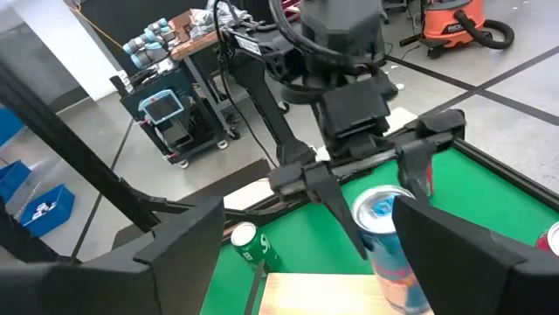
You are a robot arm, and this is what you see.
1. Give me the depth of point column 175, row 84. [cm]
Looks like 249.6 cm.
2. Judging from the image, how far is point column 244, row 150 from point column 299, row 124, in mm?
Close to 564 mm.
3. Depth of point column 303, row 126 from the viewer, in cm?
256.3 cm or so.
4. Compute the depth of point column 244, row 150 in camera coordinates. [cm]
Somewhere near 266.9 cm.
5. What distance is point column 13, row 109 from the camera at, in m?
Around 0.444 m.
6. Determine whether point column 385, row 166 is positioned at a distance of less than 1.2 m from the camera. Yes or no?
yes
